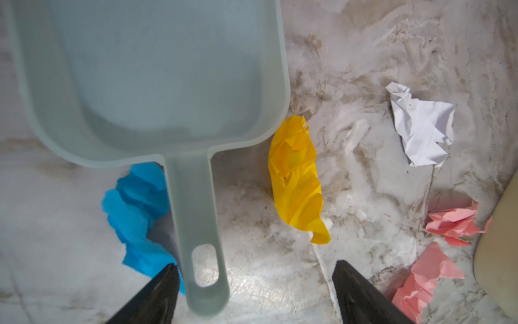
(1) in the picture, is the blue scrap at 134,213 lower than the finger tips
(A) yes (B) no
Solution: B
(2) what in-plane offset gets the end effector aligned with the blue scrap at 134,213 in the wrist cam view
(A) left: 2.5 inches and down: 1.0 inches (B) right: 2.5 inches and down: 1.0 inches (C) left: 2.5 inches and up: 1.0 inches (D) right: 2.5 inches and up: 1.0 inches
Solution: C
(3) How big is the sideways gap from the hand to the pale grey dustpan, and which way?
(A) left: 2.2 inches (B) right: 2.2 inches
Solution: A
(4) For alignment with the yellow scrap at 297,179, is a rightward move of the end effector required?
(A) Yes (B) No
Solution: A
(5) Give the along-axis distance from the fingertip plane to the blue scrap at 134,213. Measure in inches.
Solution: 0.7 inches
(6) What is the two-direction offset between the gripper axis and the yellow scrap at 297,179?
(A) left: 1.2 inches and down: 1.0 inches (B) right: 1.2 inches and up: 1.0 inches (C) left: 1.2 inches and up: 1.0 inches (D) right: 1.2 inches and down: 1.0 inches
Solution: B
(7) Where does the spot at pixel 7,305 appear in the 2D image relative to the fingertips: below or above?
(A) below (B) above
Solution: A
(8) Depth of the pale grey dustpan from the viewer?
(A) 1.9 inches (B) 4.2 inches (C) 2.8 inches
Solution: B
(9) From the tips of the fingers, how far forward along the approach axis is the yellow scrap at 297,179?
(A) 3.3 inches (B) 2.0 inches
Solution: B
